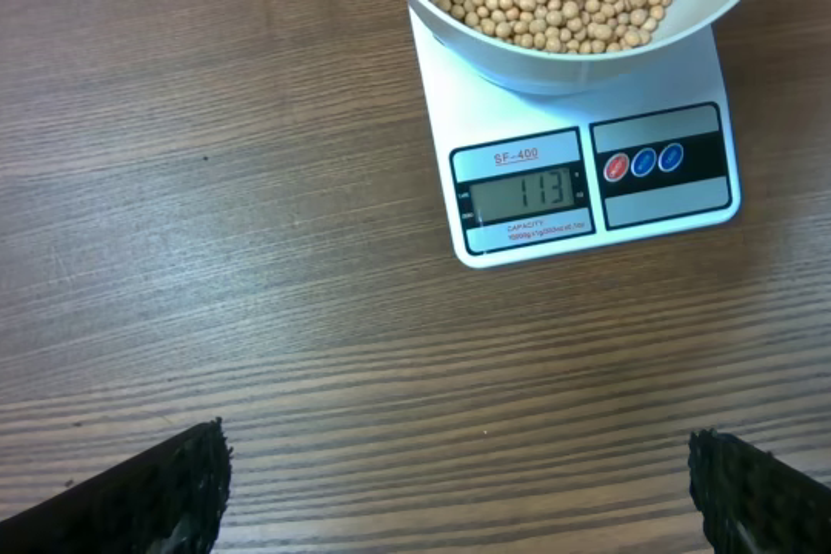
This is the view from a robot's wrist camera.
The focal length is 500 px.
The TCP reaches the bowl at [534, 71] after a tool-frame translation of 2.4 cm to the right, 5.9 cm up and 13.5 cm forward.
For a straight-on approach to the scale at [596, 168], shift the end effector 6.4 cm to the right and 1.0 cm up.
The distance between the lens and the scale is 25.6 cm.
